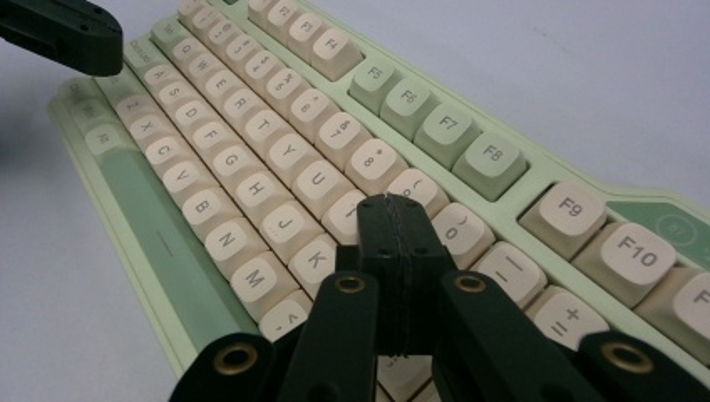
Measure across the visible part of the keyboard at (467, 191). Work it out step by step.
Real size: about 22.6 cm
Edge pixels: (84, 182), (680, 197)
Size in pixels = sqrt((680 - 84)^2 + (197 - 182)^2) = 596 px
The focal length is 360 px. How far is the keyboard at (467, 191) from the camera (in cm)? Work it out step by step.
Distance = focal length * real size / size in pixels = 360 * 22.6 / 596 = 13.7 cm
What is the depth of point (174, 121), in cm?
16.5
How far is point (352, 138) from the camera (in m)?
0.133
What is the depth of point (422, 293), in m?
0.075
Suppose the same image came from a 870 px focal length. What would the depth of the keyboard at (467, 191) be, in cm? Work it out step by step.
Distance = focal length * real size / size in pixels = 870 * 22.6 / 596 = 33.0 cm
